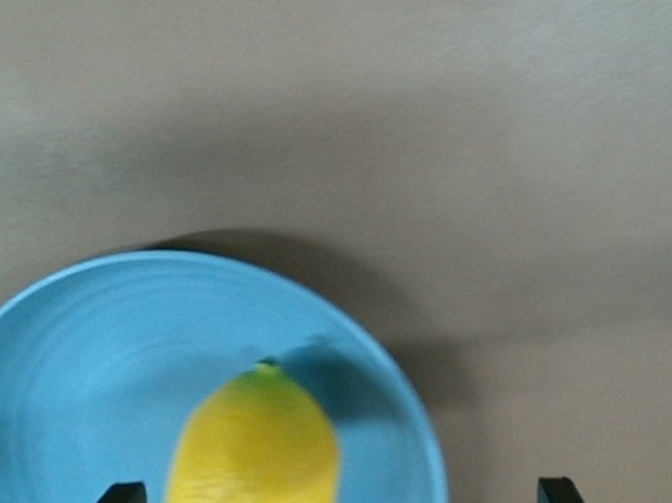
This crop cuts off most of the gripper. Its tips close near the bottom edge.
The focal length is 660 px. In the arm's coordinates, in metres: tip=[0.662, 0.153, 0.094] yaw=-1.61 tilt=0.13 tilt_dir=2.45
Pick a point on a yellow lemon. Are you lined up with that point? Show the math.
Yellow lemon: at (253, 491)
Spot straight below the gripper: (374, 363)
Error right in the picture ≈ -0.036 m
Error up in the picture ≈ -0.028 m
Picture right, in the arm's axes = (cos(yaw), sin(yaw)) = (cos(-1.61), sin(-1.61)) = (-0.039, -0.999)
Picture up, in the arm's axes = (-sin(yaw), cos(yaw)) = (0.999, -0.039)
Move = error right × picture right + error up × picture up = -0.036 × (-0.039, -0.999) + (-0.028) × (0.999, -0.039) = (-0.027, 0.037) m
Target = tip + move = (0.662, 0.153) + (-0.027, 0.037) = (0.635, 0.190) m
Length of the move = √((-0.027)² + 0.037²) = 0.046 m
Lined up (within 0.02 m)? 0.046 ≥ 0.02, so no
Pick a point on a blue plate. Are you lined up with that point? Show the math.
Blue plate: at (43, 380)
Spot straight below the gripper: (374, 363)
Error right in the picture ≈ -0.133 m
Error up in the picture ≈ -0.013 m
Picture right, in the arm's axes = (cos(yaw), sin(yaw)) = (cos(-1.61), sin(-1.61)) = (-0.039, -0.999)
Picture up, in the arm's axes = (-sin(yaw), cos(yaw)) = (0.999, -0.039)
Move = error right × picture right + error up × picture up = -0.133 × (-0.039, -0.999) + (-0.013) × (0.999, -0.039) = (-0.008, 0.133) m
Target = tip + move = (0.662, 0.153) + (-0.008, 0.133) = (0.654, 0.286) m
Length of the move = √((-0.008)² + 0.133²) = 0.133 m
Lined up (within 0.02 m)? 0.133 ≥ 0.02, so no
